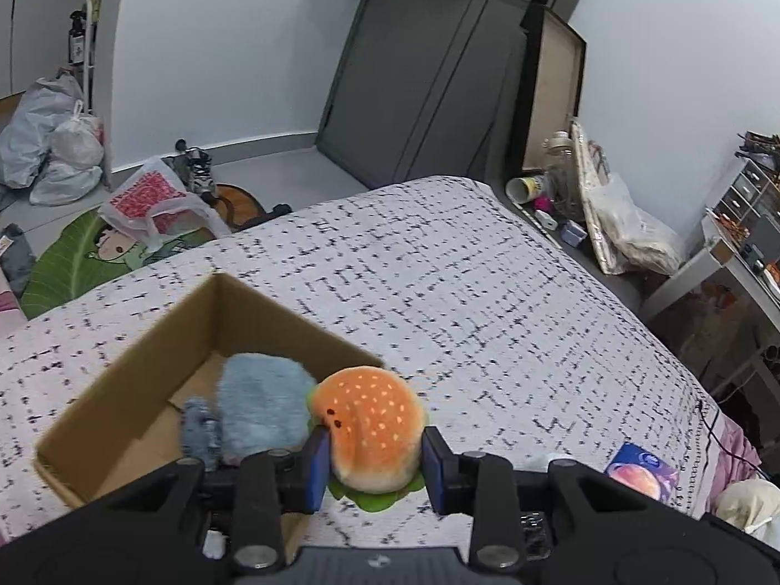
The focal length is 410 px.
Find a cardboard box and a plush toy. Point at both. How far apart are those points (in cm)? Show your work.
Cardboard box: at (118, 431), depth ≈ 24.5 cm
Plush toy: at (370, 411), depth ≈ 13.9 cm
Gap across the image ≈ 18.5 cm
Depth gap = 24.5 - 13.9 = 10.6 cm
Straight-line distance = √(gap across the image² + depth gap²) = √(18.5² + 10.6²) = 21.3 cm
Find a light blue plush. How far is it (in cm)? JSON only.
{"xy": [263, 394], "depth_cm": 25.6}
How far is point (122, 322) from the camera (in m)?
0.327
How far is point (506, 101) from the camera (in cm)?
73.5
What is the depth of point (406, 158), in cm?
137.8
